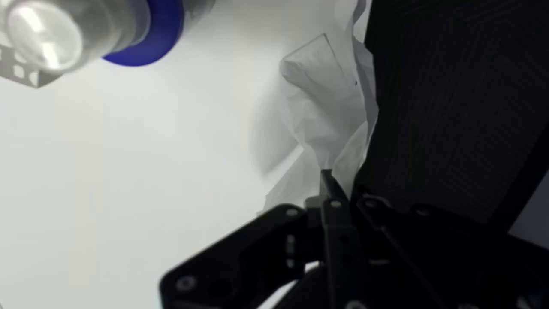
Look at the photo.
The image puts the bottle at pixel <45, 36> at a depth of 89 mm.
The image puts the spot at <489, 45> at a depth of 1058 mm.
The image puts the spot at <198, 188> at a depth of 320 mm.
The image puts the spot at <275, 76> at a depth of 261 mm.
